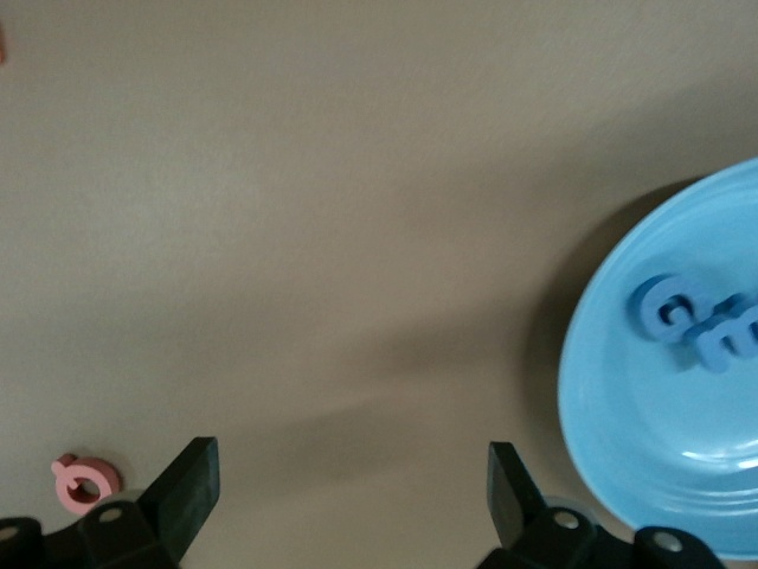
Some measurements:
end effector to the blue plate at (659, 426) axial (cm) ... 7.3
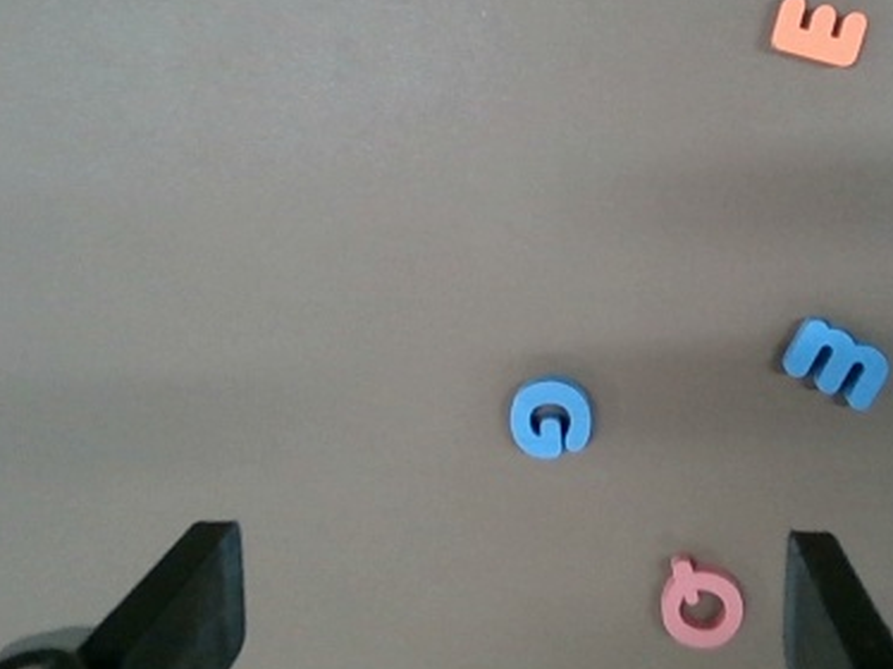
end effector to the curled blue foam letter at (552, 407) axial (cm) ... 20.5
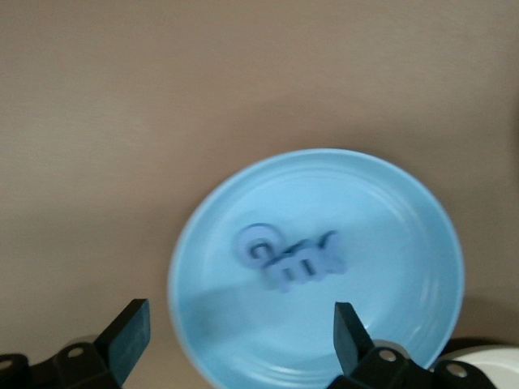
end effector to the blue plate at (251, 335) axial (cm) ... 7.0
